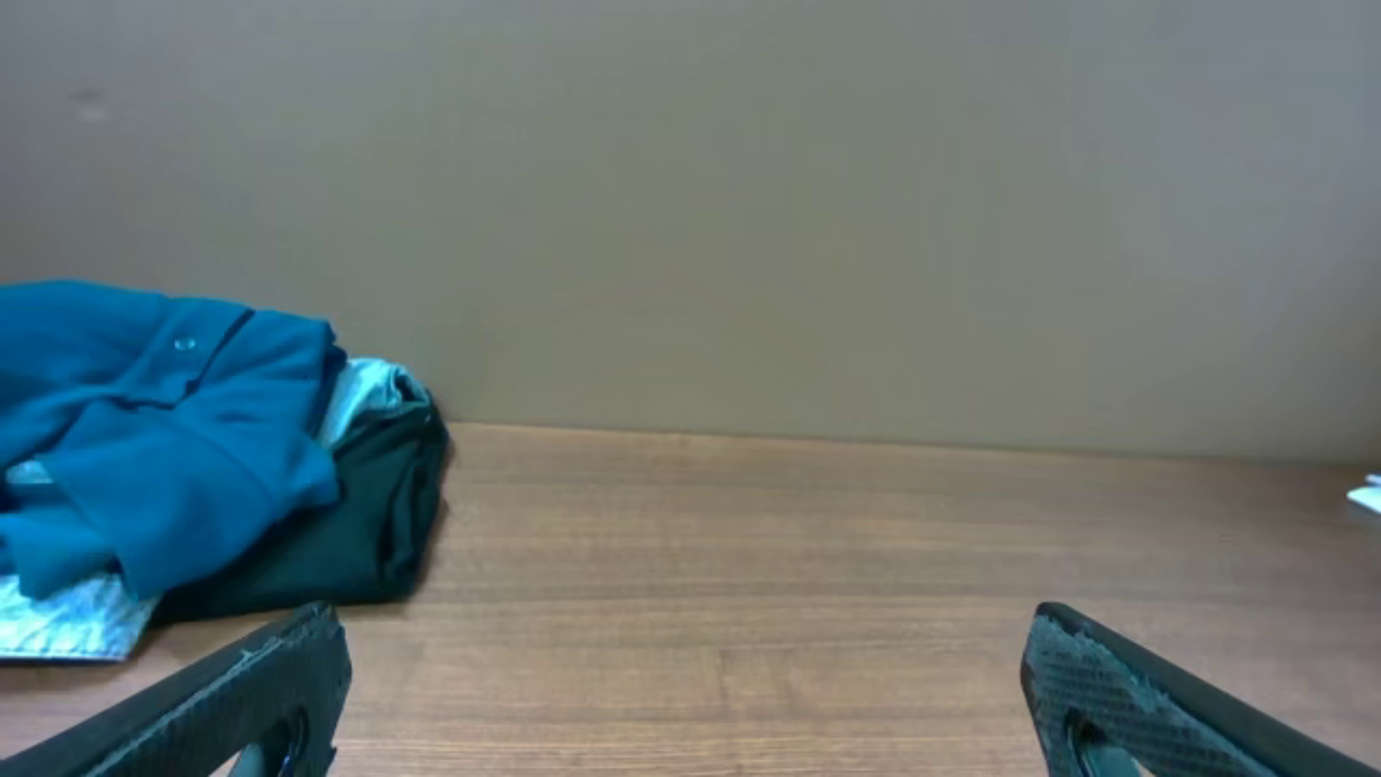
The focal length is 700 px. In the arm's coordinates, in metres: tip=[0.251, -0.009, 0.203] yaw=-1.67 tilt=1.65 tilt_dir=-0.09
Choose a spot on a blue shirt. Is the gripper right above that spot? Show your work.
Blue shirt: pixel (149, 432)
Spot straight below the gripper: below the image
Error right in the image: about -0.289 m
Error up in the image: about 0.273 m
Image right, in the arm's axes = (cos(yaw), sin(yaw)) = (cos(-1.67), sin(-1.67)) = (-0.099, -0.995)
Image up, in the arm's axes = (-sin(yaw), cos(yaw)) = (0.995, -0.099)
Move = error right * image right + error up * image up = -0.289 * (-0.099, -0.995) + 0.273 * (0.995, -0.099) = (0.300, 0.261) m
Target = tip + move = (0.251, -0.009) + (0.300, 0.261) = (0.551, 0.252) m
Distance to move = sqrt(0.300^2 + 0.261^2) = 0.398 m
Lined up (within 0.02 m)? 0.398 >= 0.02, so no
